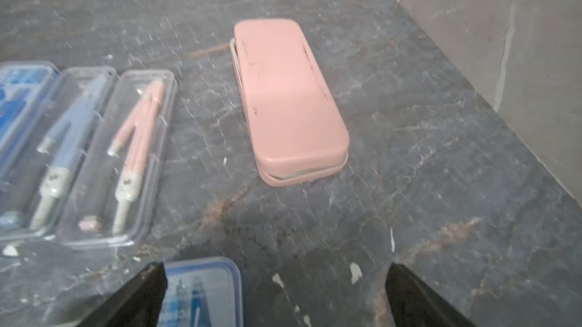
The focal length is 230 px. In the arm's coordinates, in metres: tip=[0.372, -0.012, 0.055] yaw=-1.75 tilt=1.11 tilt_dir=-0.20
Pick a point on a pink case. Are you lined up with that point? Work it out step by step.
Pink case: pixel (290, 97)
Where the gripper would land if it went straight down: (280, 288)
Offset right in the picture ≈ 0.006 m
Offset up in the picture ≈ 0.121 m
Picture right, in the arm's axes = (cos(yaw), sin(yaw)) = (cos(-1.75), sin(-1.75)) = (-0.178, -0.984)
Picture up, in the arm's axes = (-sin(yaw), cos(yaw)) = (0.984, -0.178)
Move = offset right * picture right + offset up * picture up = 0.006 * (-0.178, -0.984) + 0.121 * (0.984, -0.178) = (0.118, -0.027) m
Goal = tip + move = (0.372, -0.012) + (0.118, -0.027) = (0.490, -0.039) m
Distance to move = sqrt(0.118^2 + (-0.027)^2) = 0.121 m
Lined up (within 0.02 m)? 0.121 >= 0.02, so no
